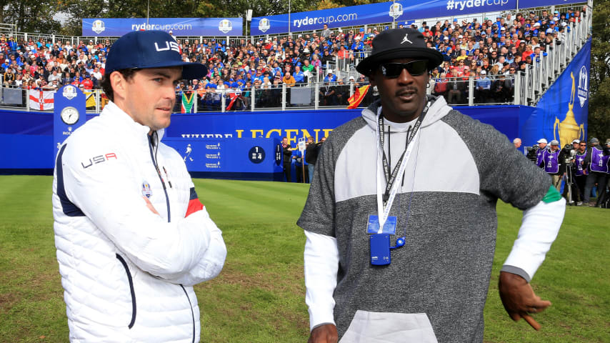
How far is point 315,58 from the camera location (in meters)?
31.2

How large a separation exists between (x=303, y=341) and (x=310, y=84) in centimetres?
2169

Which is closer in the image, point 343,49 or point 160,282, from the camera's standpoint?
point 160,282

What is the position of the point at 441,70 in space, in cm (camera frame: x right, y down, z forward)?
(592, -438, 2486)

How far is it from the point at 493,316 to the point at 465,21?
27.9 m

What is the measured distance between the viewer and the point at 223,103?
28531mm

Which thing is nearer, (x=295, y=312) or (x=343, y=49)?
(x=295, y=312)

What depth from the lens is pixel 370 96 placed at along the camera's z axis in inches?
973

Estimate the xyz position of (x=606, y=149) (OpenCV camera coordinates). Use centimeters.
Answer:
(1034, -75, 1972)

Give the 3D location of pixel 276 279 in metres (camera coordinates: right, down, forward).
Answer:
(-0.41, 1.55, 8.27)

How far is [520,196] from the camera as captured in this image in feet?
8.77

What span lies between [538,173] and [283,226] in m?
9.12

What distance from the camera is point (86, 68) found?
117ft

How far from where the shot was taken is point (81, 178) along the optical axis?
2.34 metres

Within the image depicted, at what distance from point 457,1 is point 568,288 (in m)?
29.9

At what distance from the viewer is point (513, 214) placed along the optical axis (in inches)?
562

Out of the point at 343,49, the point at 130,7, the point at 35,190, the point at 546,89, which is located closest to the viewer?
the point at 35,190

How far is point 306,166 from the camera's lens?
25.6 meters

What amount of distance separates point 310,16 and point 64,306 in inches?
1437

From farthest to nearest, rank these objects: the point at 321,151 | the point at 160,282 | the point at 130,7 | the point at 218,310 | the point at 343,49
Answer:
the point at 130,7
the point at 343,49
the point at 218,310
the point at 321,151
the point at 160,282

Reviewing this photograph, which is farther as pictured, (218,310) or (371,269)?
(218,310)

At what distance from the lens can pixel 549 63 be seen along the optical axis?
25.3 meters

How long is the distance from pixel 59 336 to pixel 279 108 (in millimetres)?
22130
